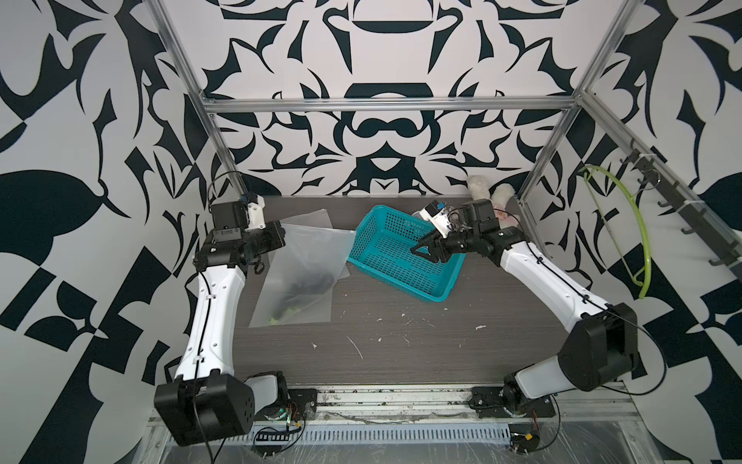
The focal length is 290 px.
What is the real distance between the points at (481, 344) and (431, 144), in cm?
69.6
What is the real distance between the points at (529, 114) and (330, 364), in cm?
102.2
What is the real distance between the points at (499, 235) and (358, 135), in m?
0.642
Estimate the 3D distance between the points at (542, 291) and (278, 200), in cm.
102.4
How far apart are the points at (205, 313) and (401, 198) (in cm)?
92.8
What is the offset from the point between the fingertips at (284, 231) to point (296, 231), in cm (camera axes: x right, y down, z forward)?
2.8, -0.1, 1.6
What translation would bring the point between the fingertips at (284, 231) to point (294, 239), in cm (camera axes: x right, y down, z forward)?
1.7, 2.3, 3.8
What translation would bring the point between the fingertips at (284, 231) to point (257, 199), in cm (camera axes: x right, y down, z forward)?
-4.1, -7.8, -7.9
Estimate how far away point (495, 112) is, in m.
0.984
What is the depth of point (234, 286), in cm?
49.5
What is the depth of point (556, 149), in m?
1.057
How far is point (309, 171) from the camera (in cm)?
116.8
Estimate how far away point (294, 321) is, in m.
0.888
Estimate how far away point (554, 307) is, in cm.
49.7
